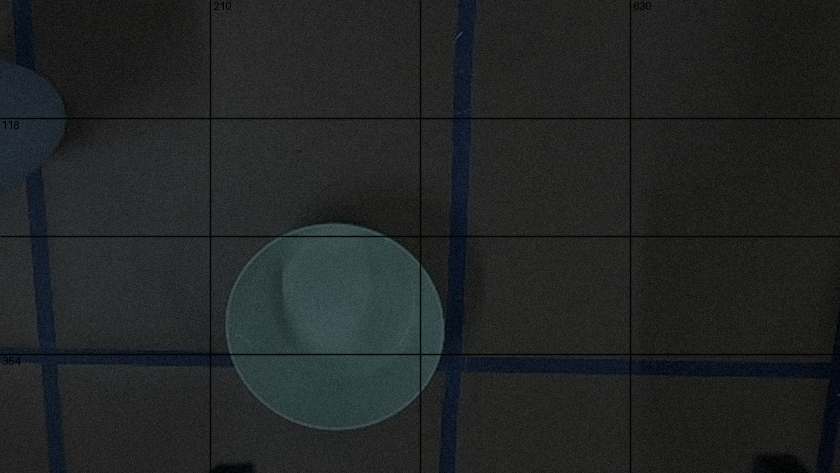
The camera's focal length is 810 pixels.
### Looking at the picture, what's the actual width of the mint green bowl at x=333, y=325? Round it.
About 12 centimetres

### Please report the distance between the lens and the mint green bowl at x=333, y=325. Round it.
About 48 centimetres

